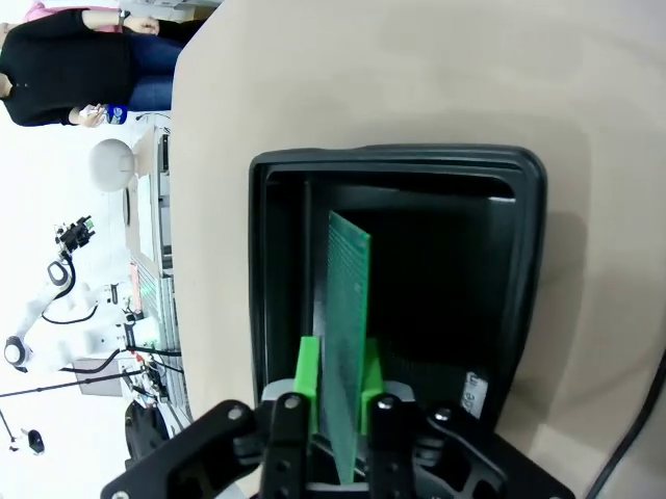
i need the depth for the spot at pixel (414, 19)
14.2 cm
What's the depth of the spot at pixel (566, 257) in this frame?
10.7 cm
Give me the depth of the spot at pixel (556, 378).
11.2 cm
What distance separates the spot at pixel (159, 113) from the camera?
267.2 cm
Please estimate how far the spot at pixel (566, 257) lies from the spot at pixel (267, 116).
21.8 cm
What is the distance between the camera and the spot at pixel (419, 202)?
14.8 cm
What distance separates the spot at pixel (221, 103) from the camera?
32.5 cm
